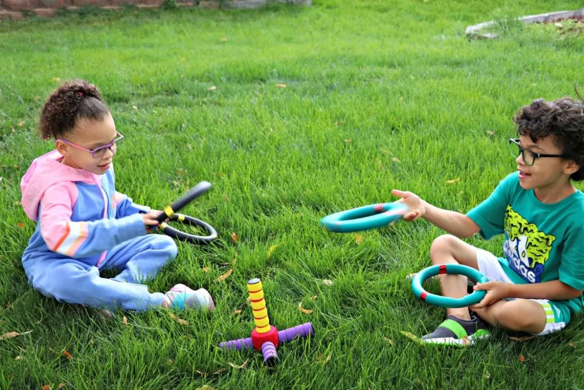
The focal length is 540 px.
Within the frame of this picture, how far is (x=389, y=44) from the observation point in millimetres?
9562

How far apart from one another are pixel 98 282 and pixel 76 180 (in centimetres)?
57

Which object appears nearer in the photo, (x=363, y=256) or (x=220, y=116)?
(x=363, y=256)

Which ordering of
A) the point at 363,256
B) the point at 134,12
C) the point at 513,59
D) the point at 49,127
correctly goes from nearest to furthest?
the point at 49,127
the point at 363,256
the point at 513,59
the point at 134,12

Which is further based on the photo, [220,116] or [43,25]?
[43,25]

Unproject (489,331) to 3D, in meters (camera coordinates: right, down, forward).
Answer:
(1.04, 0.71, 2.82)

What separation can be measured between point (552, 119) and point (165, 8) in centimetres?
1193

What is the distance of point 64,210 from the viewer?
283 cm

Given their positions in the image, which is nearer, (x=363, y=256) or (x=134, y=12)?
(x=363, y=256)

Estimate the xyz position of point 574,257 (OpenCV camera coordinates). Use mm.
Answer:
(1351, 300, 2576)

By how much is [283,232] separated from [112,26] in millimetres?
9492

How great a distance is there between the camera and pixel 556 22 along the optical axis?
10.7 m

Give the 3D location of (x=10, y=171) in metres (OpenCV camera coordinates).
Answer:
(-2.44, -0.21, 4.67)

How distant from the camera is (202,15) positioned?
498 inches

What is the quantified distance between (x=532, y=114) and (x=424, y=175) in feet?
5.77

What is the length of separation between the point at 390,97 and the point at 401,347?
13.9ft

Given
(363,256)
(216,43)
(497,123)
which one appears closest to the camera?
(363,256)

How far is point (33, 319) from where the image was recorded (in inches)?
113

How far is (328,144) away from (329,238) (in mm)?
1601

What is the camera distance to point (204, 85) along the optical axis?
7.08 m

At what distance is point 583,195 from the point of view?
8.84ft

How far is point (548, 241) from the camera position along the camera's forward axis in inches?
106

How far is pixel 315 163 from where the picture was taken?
468 cm
